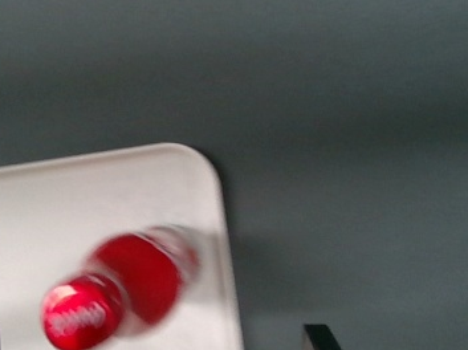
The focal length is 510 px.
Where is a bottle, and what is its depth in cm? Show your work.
Pixel: (131, 281)
Opposite edges: (104, 242), (134, 332)
Size in pixels = √((134 − 104)² + (332 − 242)²) = 95 px
Actual size ≈ 4.8 cm
Depth = focal length × actual size / size in pixels = 510 × 4.8 / 95 = 25.8 cm
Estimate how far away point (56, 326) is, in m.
0.201
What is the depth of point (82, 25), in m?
0.384
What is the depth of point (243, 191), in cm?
35.9
